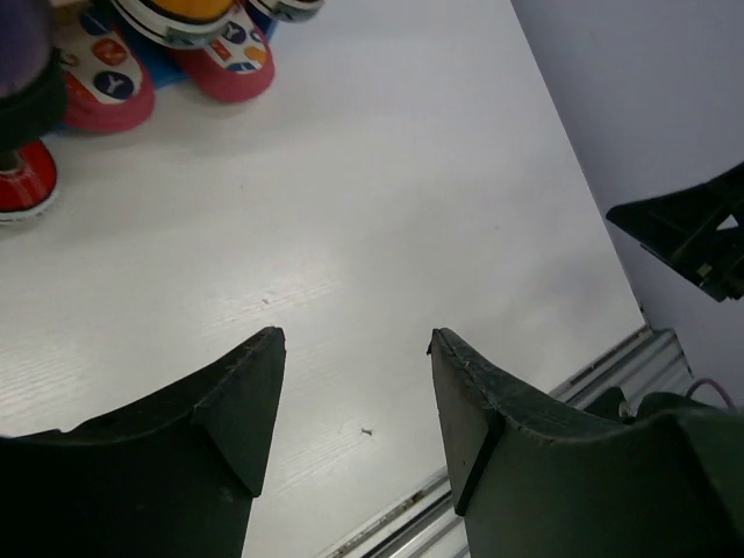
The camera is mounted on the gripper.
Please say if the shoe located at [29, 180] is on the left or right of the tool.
Confirmed: left.
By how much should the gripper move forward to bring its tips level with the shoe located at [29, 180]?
0.145 meters.
